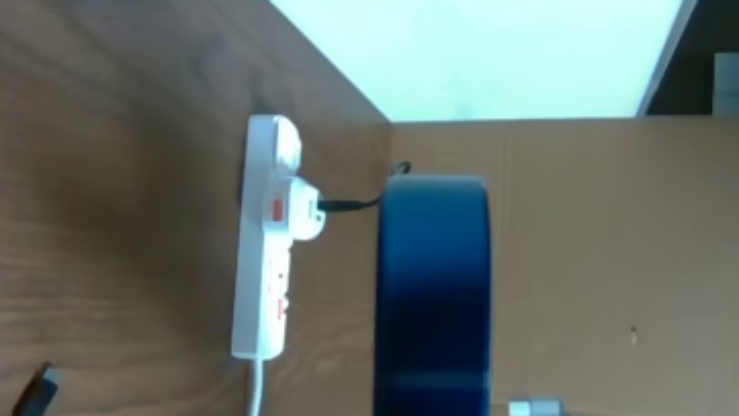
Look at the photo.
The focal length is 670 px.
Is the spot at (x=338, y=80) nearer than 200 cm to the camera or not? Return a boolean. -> true
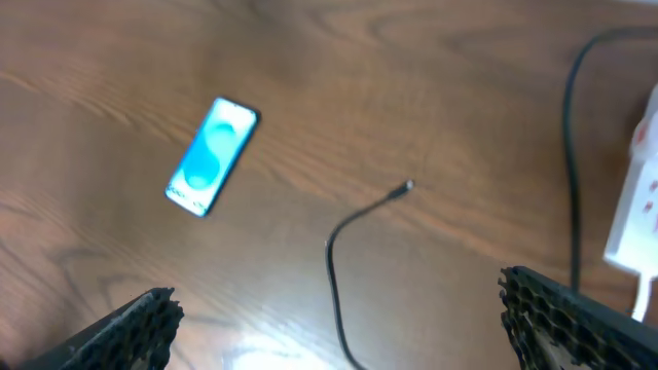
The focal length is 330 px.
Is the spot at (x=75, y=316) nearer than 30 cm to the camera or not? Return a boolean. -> false
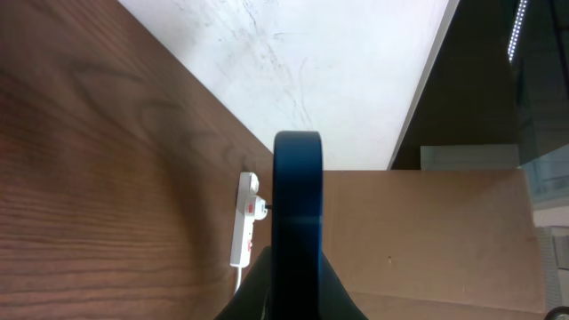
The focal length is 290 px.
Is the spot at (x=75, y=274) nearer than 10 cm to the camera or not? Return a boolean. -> false
